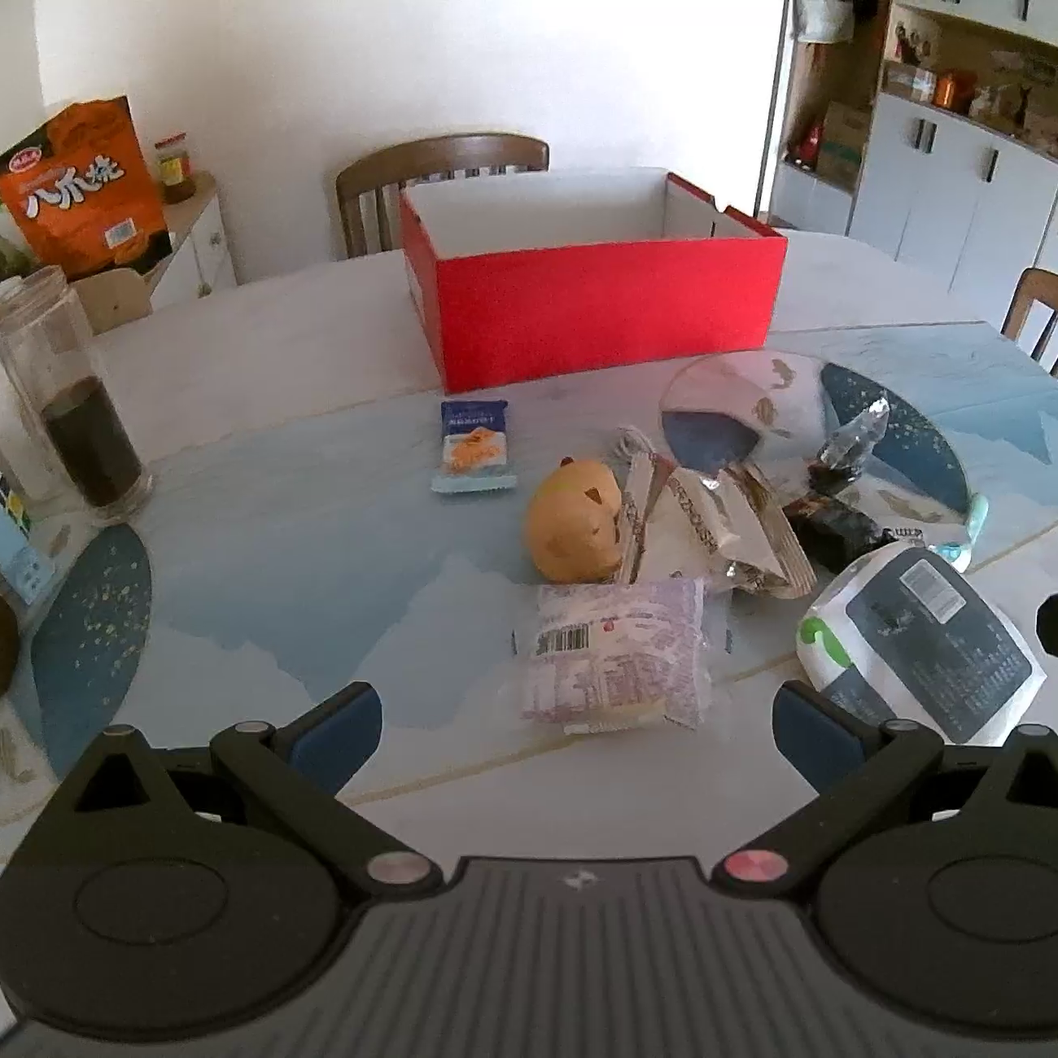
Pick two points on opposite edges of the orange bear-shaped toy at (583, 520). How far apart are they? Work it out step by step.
Physical size ≈ 4.7 cm
Edge pixels: (523, 521), (618, 520)
Size in the image = √((618 − 523)² + (521 − 520)²) = 95 px
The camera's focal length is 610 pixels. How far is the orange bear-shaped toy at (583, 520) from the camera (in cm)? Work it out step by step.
Distance = focal length × physical size / size in the image = 610 × 4.7 / 95 = 30.2 cm
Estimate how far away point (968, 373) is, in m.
0.519
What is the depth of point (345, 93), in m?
0.885
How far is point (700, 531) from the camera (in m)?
0.314
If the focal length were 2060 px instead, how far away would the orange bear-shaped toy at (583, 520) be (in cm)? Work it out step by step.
Distance = focal length × physical size / size in the image = 2060 × 4.7 / 95 = 101.9 cm
